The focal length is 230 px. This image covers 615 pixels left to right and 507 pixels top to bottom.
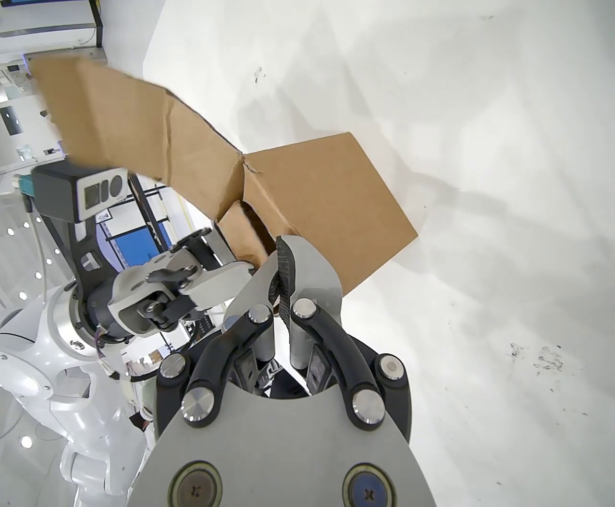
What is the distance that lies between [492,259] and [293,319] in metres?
0.11

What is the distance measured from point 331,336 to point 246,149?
22.8 cm

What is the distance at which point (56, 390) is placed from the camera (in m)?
0.21

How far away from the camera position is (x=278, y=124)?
0.19m

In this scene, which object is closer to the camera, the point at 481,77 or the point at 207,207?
the point at 481,77

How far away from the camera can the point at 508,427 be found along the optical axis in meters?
0.14

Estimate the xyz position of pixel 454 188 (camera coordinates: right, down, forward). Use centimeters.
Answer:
(7.9, -3.0, 11.2)

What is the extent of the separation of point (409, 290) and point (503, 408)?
94 mm

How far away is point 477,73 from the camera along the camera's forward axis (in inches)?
3.37

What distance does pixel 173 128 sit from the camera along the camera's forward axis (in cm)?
12.0

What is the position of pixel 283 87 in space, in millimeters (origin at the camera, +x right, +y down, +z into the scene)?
(-10, -121, 170)

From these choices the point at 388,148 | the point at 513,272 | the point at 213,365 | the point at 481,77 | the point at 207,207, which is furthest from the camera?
the point at 207,207

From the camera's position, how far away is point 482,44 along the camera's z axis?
8.0 cm

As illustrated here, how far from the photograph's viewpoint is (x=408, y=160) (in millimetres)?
124

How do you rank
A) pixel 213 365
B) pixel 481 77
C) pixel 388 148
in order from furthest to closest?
pixel 388 148 → pixel 481 77 → pixel 213 365

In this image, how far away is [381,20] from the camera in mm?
103

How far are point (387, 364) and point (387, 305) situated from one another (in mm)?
120

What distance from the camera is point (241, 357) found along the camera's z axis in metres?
0.07

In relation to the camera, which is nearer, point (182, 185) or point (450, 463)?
point (182, 185)

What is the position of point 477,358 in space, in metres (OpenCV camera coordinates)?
(0.114, 0.069, 0.139)

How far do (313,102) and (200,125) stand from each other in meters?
0.08

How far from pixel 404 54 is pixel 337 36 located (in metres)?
0.04

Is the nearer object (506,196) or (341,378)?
(341,378)
